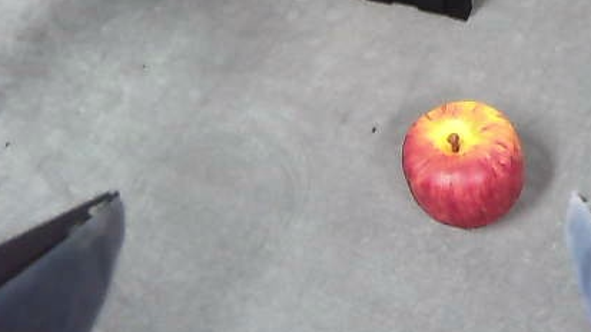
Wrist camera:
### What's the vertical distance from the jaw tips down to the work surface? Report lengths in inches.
Around 10.3 inches.

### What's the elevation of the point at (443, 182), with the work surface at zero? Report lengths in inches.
Around 2.3 inches.

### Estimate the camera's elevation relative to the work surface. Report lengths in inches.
Around 15.0 inches.

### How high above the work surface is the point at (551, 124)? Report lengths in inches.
Around 0.0 inches.

